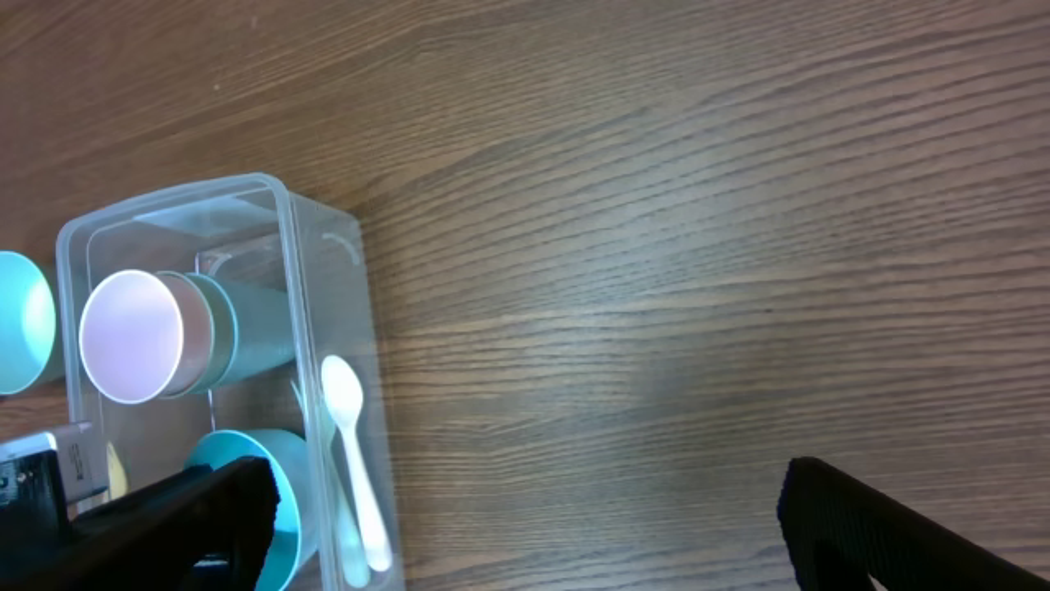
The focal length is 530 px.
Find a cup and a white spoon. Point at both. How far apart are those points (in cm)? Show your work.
Cup: at (30, 343), depth ≈ 48.6 cm
White spoon: at (340, 384), depth ≈ 37.7 cm
Difference in the image plane ≈ 32.4 cm
Depth difference = 48.6 − 37.7 = 10.9 cm
Straight-line distance = √(difference in the image plane² + depth difference²) = √(32.4² + 10.9²) = 34.2 cm
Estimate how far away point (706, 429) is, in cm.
33.2
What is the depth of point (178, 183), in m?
0.45
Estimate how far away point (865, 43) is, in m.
0.31
